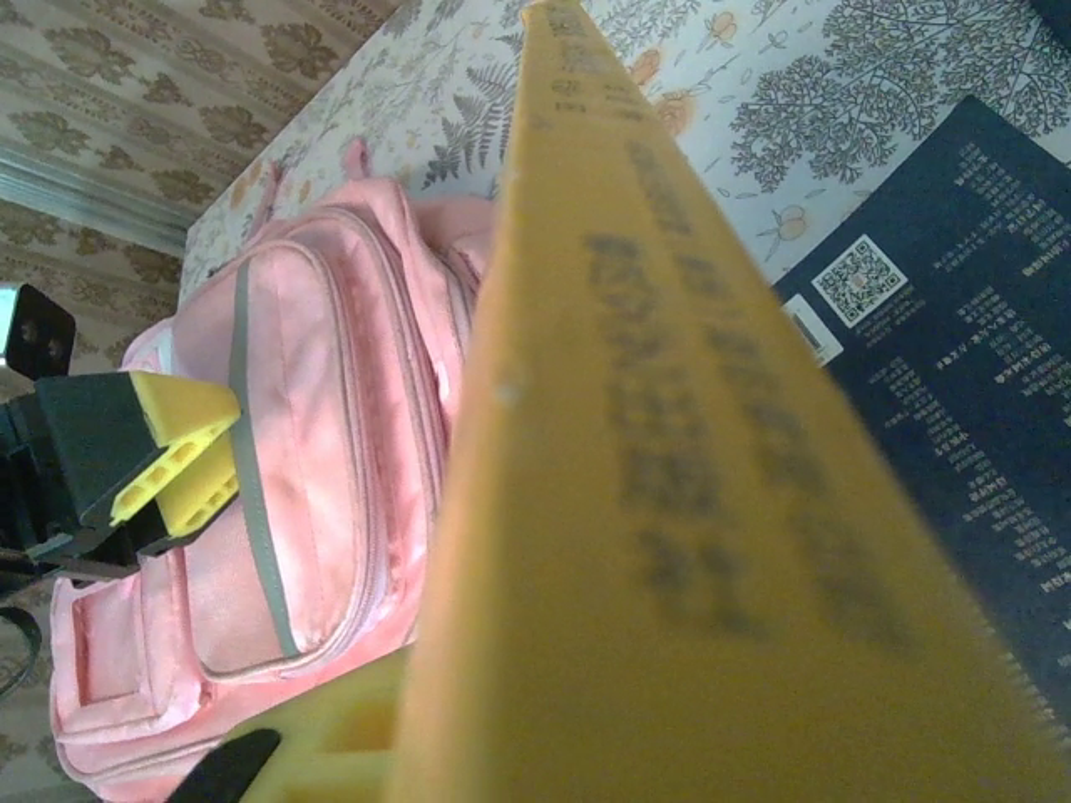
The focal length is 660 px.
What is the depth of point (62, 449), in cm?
24.0
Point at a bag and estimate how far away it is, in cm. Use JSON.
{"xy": [337, 325], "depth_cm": 32.1}
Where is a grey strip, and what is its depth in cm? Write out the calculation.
Location: (255, 509)
Opposite edges: (234, 307), (278, 639)
Size in pixels = sqrt((278 - 234)**2 + (639 - 307)**2) = 335 px
Actual size ~ 16.9 cm
Distance = focal length * actual size / size in pixels = 660 * 16.9 / 335 = 33.3 cm
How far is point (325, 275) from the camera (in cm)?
33.1
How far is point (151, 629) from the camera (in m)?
0.363
